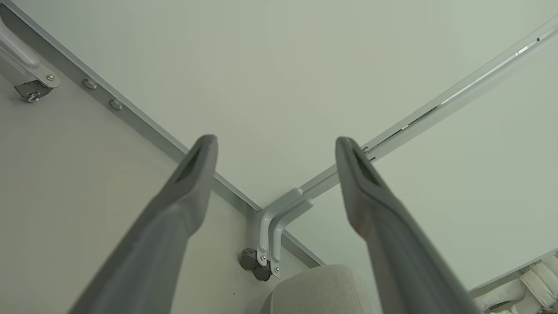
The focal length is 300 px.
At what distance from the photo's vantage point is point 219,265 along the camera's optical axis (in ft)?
2.80

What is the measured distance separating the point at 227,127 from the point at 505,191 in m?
1.01

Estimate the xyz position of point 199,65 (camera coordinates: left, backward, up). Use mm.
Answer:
(204, -745, 239)

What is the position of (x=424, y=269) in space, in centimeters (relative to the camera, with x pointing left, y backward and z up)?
(-3.0, -6.5, -2.3)

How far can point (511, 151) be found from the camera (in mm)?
980

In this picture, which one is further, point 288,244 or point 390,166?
point 288,244

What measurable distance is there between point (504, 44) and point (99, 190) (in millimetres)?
1089

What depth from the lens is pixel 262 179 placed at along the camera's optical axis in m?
0.98

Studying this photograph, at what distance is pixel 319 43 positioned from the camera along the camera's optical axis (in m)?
0.73

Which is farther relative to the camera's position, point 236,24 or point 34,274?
point 236,24

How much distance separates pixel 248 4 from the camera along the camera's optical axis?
2.185ft

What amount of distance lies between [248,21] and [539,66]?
82.4cm

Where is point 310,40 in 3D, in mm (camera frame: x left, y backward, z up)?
(-82, -728, 296)

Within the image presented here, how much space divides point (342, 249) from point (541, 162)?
0.76 metres

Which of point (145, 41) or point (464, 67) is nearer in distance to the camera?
point (145, 41)

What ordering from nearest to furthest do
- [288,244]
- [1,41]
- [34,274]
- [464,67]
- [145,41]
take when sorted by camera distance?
[34,274] → [1,41] → [145,41] → [464,67] → [288,244]

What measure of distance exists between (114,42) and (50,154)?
304 mm

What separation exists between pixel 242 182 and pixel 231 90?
0.33 meters

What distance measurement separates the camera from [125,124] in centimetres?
83.9

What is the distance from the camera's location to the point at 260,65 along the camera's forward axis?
0.76 m

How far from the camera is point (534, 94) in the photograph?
2.829 ft

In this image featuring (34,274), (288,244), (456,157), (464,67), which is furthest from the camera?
(288,244)

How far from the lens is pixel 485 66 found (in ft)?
2.63
